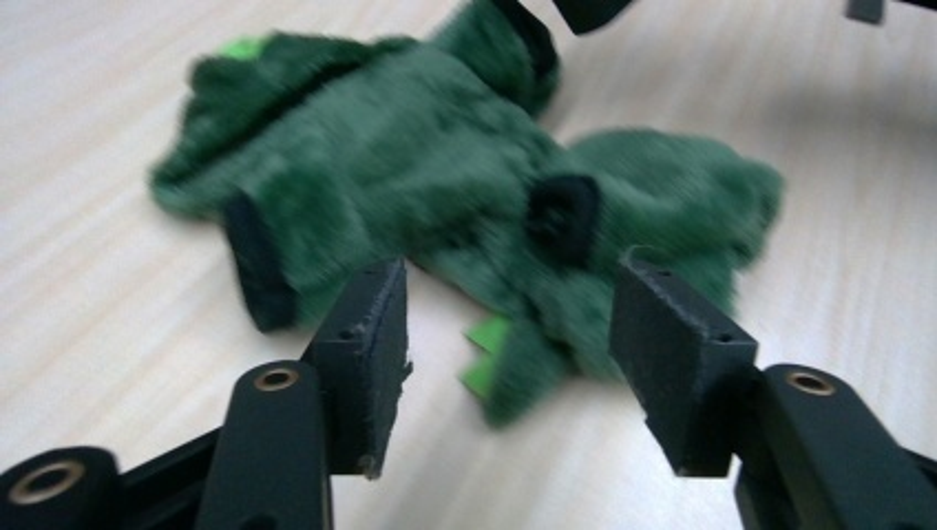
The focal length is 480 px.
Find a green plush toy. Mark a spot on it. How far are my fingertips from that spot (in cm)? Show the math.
Where the fingertips would meet: at (509, 297), depth ≈ 11.4 cm
Green plush toy: at (365, 153), depth ≈ 17.5 cm
Forward = object depth - fingertip depth = 17.5 - 11.4 = 6.1 cm
Right of the fingertips ≈ -4.7 cm
Down from the fingertips ≈ -4.8 cm
Total distance = √(forward² + right² + down²) = √(6.1² + (-4.7)² + (-4.8)²) = 9.1 cm
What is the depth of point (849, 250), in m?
0.211
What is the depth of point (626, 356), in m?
0.095
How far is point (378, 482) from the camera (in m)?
0.157
